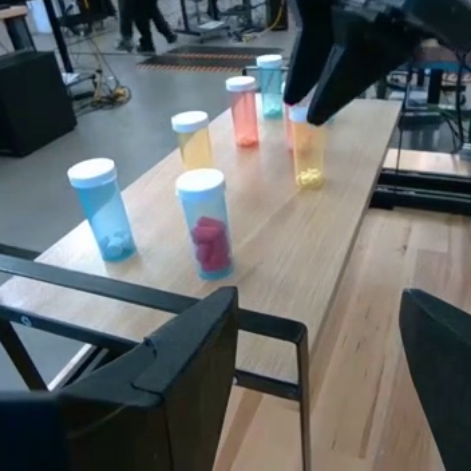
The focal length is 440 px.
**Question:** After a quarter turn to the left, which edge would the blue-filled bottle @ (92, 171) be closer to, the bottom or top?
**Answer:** bottom

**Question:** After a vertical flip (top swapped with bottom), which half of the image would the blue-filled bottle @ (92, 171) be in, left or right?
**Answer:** left

